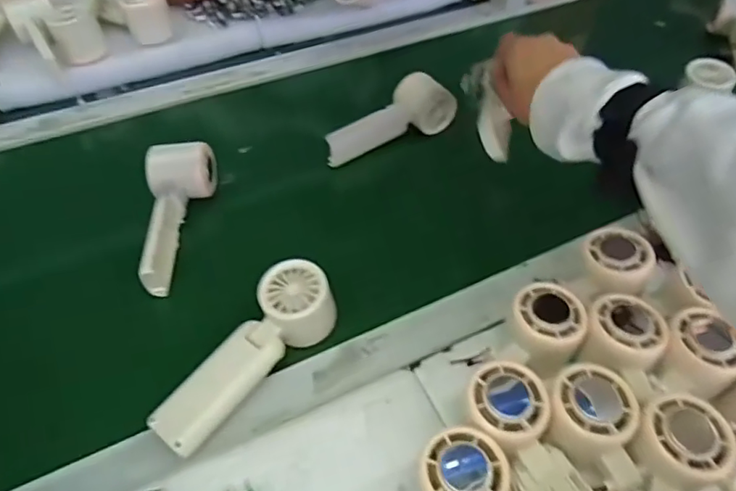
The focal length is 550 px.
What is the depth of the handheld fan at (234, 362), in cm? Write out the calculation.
Edges: (160, 439), (325, 274)
Actual size ≈ 17.9 cm
Size in the image = sqrt((325 - 160)^2 + (439 - 274)^2) = 233 px
Depth = focal length * actual size / size in the image = 550 * 17.9 / 233 = 42.3 cm
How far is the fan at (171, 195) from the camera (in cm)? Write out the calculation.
Edges: (175, 143), (166, 296)
Actual size ≈ 14.6 cm
Size in the image = sqrt((175 - 166)^2 + (296 - 143)^2) = 153 px
Depth = focal length * actual size / size in the image = 550 * 14.6 / 153 = 52.5 cm
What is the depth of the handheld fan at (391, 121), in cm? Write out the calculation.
Edges: (325, 139), (454, 96)
Actual size ≈ 15.6 cm
Size in the image = sqrt((454 - 325)^2 + (139 - 96)^2) = 136 px
Depth = focal length * actual size / size in the image = 550 * 15.6 / 136 = 63.1 cm
